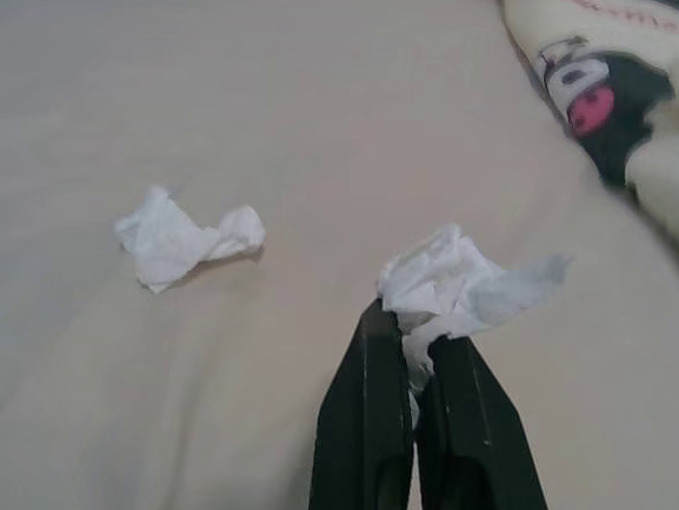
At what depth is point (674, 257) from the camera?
27.3cm

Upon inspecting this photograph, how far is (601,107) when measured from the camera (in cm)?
39.0

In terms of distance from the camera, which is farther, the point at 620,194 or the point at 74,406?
the point at 620,194

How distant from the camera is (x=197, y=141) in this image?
0.329 meters

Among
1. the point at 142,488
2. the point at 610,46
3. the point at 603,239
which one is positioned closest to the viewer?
the point at 142,488

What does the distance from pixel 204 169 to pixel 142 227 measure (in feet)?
0.237

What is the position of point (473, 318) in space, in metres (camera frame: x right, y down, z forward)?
(0.024, 0.011, 0.083)

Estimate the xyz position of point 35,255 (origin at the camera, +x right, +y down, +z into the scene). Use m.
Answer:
(-0.144, 0.000, 0.227)

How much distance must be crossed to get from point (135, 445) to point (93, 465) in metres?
0.014

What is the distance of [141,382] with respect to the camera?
0.603 feet

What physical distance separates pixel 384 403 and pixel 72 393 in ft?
0.502

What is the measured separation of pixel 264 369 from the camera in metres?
0.193

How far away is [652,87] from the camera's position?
1.211 ft

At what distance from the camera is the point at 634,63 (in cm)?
41.0

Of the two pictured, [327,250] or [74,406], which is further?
[327,250]

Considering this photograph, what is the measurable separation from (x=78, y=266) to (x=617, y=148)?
0.375 metres

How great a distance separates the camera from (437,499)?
7.3 centimetres
